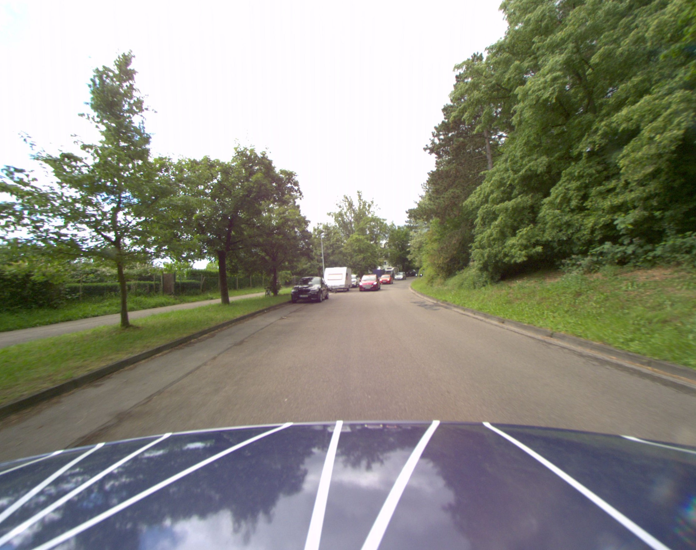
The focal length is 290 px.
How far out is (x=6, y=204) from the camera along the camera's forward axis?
733 centimetres

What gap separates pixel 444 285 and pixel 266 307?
13079 mm

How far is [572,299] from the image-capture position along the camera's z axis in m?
8.69

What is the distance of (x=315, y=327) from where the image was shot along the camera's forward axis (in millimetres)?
9663

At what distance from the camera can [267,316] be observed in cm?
1252

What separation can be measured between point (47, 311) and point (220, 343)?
11.9 m

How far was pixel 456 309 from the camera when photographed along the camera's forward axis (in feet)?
43.0

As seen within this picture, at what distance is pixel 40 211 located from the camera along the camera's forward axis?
6959 mm

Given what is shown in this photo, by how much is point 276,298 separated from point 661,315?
1804 centimetres

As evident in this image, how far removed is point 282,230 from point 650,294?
1469cm

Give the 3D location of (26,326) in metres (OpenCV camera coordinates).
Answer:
(-13.08, 2.06, 11.16)

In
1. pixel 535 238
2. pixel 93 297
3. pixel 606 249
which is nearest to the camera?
pixel 606 249

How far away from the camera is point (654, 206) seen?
8129 mm

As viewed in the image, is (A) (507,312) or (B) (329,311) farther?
(B) (329,311)

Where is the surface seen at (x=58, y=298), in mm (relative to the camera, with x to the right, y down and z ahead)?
(-14172, 1124, 13489)

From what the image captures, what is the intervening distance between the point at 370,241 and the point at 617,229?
188 ft

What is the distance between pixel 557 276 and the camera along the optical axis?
12076 mm

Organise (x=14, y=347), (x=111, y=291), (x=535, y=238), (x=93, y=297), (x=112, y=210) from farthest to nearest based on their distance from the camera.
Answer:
(x=111, y=291) > (x=93, y=297) > (x=535, y=238) > (x=14, y=347) > (x=112, y=210)

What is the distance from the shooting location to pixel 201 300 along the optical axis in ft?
74.1

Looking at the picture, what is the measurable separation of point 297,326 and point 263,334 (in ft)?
4.98

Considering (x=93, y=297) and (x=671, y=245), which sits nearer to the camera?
(x=671, y=245)

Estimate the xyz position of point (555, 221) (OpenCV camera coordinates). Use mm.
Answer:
(7181, -1843, 10191)

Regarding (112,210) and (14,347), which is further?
(14,347)
